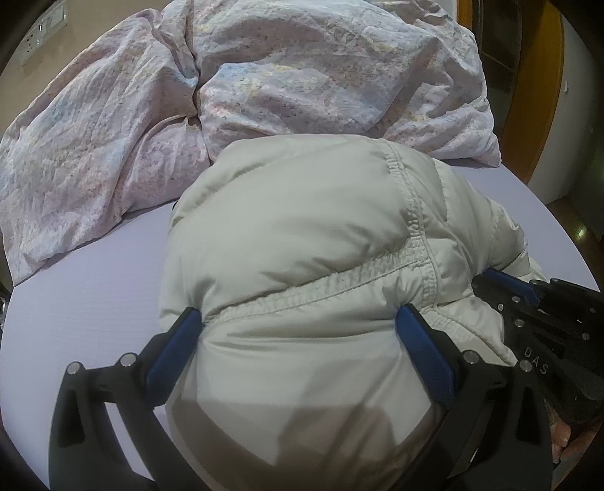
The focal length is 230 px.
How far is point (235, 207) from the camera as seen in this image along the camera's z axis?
0.117 metres

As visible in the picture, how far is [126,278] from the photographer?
0.187 metres

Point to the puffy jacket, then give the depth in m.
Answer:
[302, 234], 0.103 m

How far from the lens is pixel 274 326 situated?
93 mm

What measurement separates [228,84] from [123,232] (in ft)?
0.817

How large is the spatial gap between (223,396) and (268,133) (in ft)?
0.929

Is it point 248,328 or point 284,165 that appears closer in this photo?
point 248,328

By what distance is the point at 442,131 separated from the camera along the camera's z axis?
0.300 meters

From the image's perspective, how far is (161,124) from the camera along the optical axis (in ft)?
0.837

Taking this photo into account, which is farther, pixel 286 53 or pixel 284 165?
pixel 286 53

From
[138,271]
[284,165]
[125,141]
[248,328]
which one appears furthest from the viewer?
[125,141]

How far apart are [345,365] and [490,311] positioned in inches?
3.84

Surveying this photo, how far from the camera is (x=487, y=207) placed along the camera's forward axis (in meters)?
0.143

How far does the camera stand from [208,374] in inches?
3.51

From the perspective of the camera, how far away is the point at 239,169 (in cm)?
13.6

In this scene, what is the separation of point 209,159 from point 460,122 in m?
0.429

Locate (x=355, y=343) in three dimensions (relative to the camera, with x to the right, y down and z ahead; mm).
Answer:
(25, 44, 97)

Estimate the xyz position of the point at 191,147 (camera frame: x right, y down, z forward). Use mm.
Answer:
(-152, -136, 277)
